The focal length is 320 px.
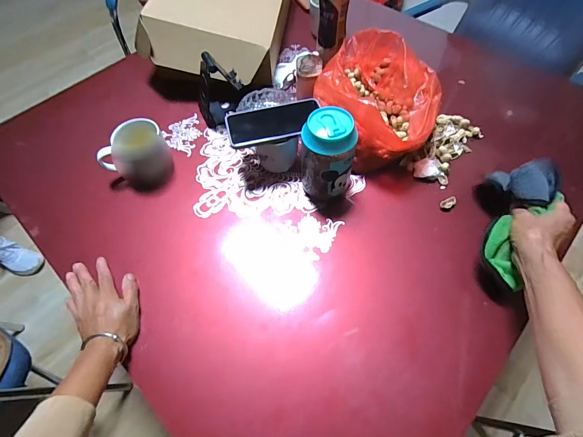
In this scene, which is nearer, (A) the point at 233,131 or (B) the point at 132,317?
(B) the point at 132,317

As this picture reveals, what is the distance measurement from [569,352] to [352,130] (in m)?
0.34

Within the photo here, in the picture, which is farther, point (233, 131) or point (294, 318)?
point (233, 131)

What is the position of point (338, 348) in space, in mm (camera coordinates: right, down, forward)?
(65, 179, 438)

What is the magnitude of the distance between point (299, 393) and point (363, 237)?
0.25 meters

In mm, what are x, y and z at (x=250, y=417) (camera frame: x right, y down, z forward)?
(-51, 250, 400)

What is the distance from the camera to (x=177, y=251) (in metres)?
0.52

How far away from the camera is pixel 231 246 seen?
0.51 m

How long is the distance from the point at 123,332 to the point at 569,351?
1.682 feet

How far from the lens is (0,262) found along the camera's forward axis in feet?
4.44

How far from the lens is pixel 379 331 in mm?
449

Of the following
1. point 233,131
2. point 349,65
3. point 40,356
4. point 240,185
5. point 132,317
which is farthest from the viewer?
point 40,356

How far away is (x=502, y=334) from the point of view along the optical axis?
0.44 m

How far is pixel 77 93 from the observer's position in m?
0.73

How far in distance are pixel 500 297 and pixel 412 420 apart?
0.22 metres

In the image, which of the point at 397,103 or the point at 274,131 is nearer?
the point at 274,131

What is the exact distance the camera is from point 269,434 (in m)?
0.39

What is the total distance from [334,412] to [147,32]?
2.394 ft

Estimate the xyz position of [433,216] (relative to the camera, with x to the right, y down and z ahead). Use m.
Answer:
(0.239, -0.004, 0.537)

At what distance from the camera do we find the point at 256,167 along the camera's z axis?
60.2 cm

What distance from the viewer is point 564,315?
1.100ft

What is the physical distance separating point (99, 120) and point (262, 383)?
62.4 cm

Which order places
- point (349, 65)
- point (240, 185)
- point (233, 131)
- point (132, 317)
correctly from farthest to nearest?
1. point (349, 65)
2. point (240, 185)
3. point (233, 131)
4. point (132, 317)
